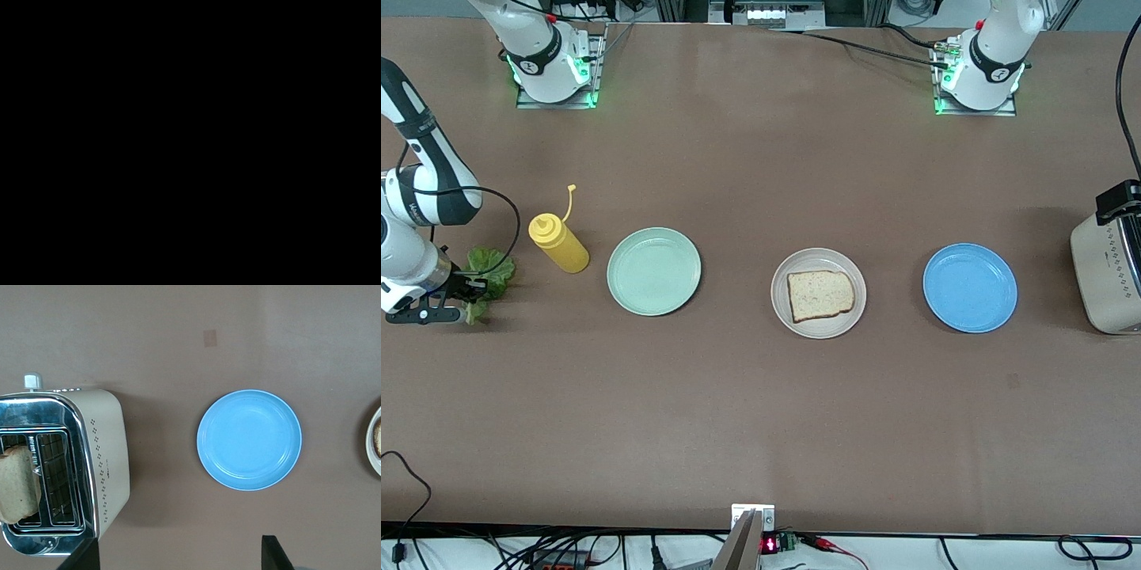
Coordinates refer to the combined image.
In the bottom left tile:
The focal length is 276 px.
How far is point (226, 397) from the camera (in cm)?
51.0
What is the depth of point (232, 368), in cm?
51.9
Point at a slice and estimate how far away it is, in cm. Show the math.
Position in the image: (11, 493)
Endpoints: (0, 454), (20, 519)
Size in pixels = √((20 − 0)² + (519 − 454)²) = 68 px
Physical size ≈ 9.7 cm
Distance = focal length × physical size / size in pixels = 276 × 9.7 / 68 = 39.4 cm
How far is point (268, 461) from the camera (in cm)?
54.7
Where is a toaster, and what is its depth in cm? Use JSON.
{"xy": [105, 457], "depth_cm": 43.2}
